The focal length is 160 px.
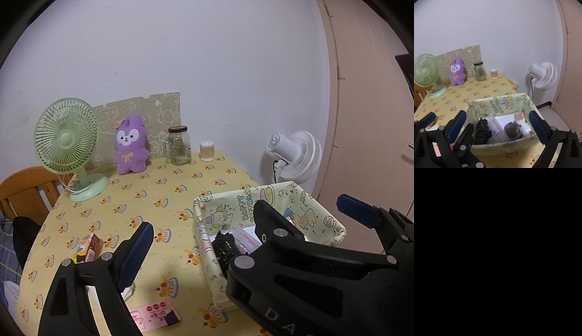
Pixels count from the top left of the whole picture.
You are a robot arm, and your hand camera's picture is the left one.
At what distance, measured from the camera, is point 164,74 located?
52.5 centimetres

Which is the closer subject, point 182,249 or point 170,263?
point 170,263

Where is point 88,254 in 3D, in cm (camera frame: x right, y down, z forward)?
(-21.9, 13.4, 20.6)

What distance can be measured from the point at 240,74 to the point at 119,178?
69.4cm

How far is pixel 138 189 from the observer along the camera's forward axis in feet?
1.500

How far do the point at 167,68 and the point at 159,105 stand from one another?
0.164 meters

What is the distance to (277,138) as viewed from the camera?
0.666 meters

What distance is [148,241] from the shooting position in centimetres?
10.4

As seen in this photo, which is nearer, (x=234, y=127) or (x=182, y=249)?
(x=182, y=249)

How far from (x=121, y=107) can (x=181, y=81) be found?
0.272 metres

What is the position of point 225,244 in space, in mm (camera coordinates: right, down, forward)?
(25, 96, 228)

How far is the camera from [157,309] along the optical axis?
16.3cm

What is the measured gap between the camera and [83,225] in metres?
0.308

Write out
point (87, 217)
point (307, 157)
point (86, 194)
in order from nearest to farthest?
1. point (87, 217)
2. point (86, 194)
3. point (307, 157)

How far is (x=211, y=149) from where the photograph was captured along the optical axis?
0.616 m

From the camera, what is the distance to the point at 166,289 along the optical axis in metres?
0.200

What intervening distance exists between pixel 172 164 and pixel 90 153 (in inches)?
12.56
